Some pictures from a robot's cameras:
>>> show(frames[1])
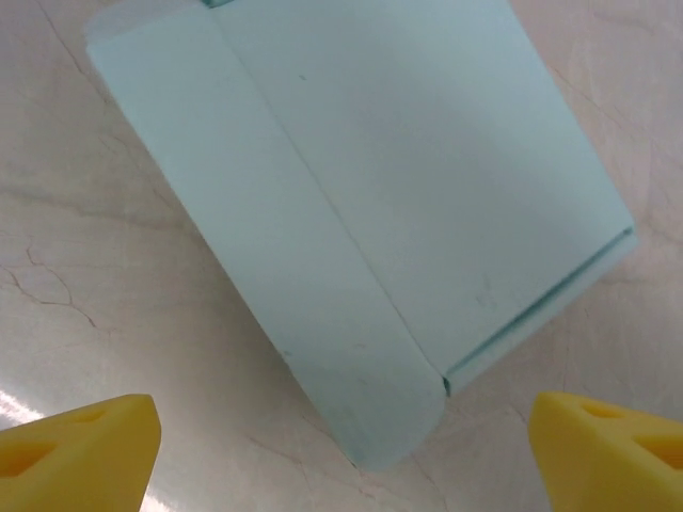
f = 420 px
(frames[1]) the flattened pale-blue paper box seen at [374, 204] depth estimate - 13.4 cm
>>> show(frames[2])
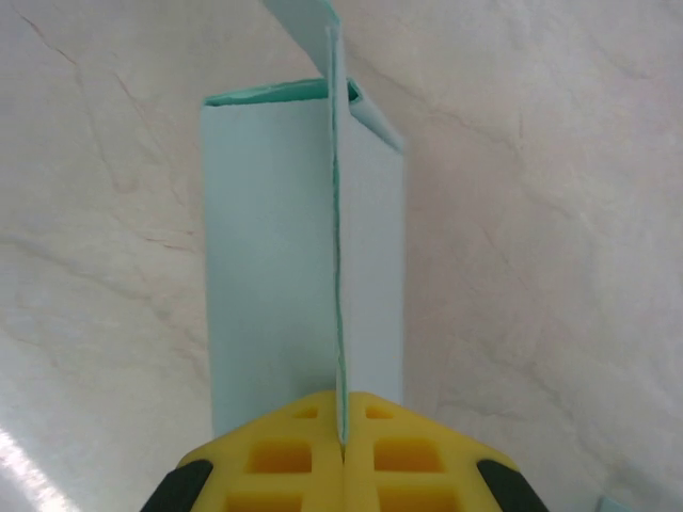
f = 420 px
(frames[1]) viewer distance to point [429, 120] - 14.2 cm
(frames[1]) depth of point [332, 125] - 13.3 cm
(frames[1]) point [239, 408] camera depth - 16.0 cm
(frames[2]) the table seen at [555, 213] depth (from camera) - 28.5 cm
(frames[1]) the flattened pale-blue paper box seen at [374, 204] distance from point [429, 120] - 3.7 cm
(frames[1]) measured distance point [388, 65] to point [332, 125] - 3.1 cm
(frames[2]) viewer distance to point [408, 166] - 24.8 cm
